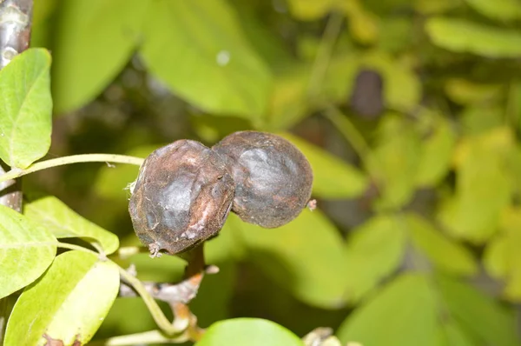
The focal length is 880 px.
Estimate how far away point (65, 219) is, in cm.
29.7
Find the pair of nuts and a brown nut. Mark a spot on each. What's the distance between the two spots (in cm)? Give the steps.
Pair of nuts: pixel (217, 189), depth ≈ 25.2 cm
Brown nut: pixel (181, 196), depth ≈ 24.7 cm
Difference in the image plane ≈ 1.0 cm
Depth difference = 25.2 − 24.7 = 0.5 cm
Distance = √(difference in the image plane² + depth difference²) = √(1.0² + 0.5²) = 1.1 cm
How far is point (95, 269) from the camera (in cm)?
28.1
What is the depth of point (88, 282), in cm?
27.8
